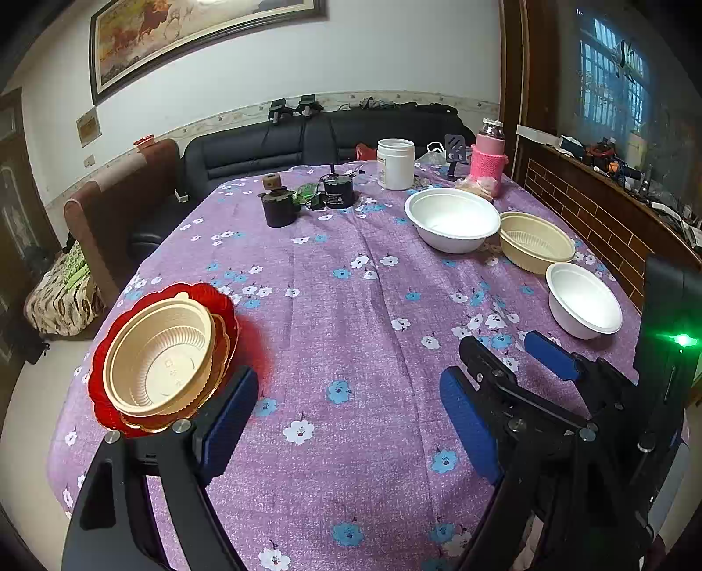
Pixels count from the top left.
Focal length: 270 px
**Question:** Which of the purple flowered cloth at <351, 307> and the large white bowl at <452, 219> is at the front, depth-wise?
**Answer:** the purple flowered cloth

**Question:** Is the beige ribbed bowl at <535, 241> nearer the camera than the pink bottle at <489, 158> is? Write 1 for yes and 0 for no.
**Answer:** 1

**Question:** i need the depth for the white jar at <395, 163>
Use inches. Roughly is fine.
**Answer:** approximately 21 in

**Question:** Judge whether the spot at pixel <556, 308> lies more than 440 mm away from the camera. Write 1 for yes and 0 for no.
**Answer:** 0

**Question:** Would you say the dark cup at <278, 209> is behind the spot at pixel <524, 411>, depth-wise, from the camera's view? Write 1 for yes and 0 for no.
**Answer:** 1

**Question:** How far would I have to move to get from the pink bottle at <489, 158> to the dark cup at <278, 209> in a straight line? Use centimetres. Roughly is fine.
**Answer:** approximately 45 cm

